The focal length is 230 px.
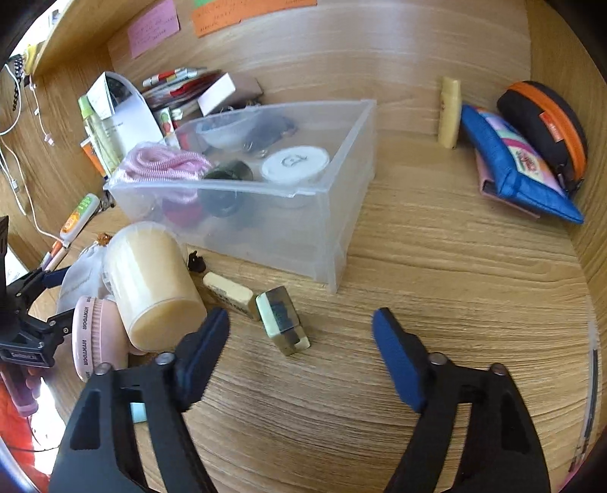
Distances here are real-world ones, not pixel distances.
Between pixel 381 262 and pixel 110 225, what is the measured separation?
1.170ft

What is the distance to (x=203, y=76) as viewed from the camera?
255 mm

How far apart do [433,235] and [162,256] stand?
7.42 inches

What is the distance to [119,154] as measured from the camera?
313mm

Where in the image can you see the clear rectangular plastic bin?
(326,212)

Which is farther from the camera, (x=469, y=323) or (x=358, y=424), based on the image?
(x=469, y=323)

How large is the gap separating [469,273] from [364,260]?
7.9cm

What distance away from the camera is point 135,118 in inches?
9.91

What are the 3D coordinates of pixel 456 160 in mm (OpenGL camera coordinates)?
(195, 113, -227)

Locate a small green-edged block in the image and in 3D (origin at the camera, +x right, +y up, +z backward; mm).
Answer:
[283,326], at (-7, -34, -102)

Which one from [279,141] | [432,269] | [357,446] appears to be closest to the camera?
[357,446]

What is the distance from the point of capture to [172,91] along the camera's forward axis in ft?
0.74

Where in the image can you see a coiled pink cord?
(167, 165)

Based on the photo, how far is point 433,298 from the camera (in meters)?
0.13

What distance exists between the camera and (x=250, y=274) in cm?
16.6

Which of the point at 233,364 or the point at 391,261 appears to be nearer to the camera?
the point at 233,364

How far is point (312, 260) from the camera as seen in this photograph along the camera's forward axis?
0.438 feet

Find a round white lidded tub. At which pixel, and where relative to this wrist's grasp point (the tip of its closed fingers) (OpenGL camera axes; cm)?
[295, 161], offset (-0.5, 11.6, -6.7)

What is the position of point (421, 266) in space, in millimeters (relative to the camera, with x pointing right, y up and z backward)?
(84, -10, -145)

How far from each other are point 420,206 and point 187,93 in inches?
12.99

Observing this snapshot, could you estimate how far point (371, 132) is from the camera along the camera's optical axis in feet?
0.57
